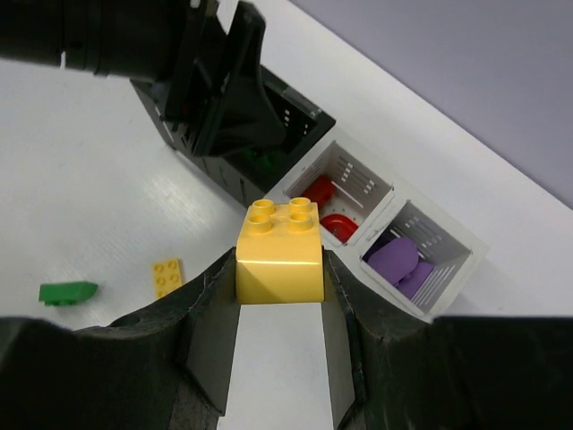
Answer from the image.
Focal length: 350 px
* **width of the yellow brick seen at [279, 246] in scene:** 31 millimetres.
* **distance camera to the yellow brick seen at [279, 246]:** 133 millimetres.
